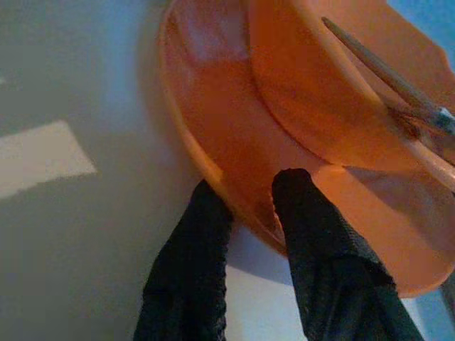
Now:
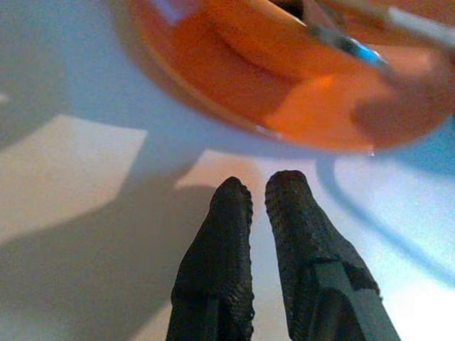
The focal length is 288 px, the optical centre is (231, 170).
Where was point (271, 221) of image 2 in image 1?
on the gripper
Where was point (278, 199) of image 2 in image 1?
on the gripper
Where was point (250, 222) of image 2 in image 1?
on the gripper
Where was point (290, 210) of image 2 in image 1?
on the gripper
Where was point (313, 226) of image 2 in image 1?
on the gripper
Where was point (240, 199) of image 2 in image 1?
on the gripper
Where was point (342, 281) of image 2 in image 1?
on the gripper
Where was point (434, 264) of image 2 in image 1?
out of view
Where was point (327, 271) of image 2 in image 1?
on the gripper
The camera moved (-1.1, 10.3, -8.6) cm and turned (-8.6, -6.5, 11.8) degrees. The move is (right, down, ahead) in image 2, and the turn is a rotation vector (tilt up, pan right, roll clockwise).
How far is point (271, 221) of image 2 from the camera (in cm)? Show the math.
Same point in image 1: it moves with the camera, so can't triangulate
Estimated depth ≈ 8.7 cm
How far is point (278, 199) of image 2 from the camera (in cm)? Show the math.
Same point in image 1: it moves with the camera, so can't triangulate
Estimated depth ≈ 8.5 cm
